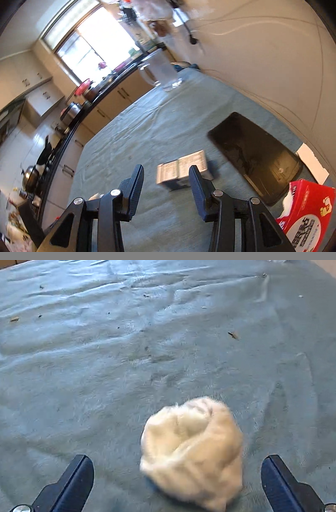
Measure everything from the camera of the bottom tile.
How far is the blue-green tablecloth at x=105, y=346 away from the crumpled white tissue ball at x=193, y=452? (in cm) 15.9 cm
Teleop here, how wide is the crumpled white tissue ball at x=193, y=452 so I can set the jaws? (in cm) 5.7 cm
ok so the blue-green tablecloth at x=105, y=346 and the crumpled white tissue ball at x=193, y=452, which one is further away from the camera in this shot The blue-green tablecloth
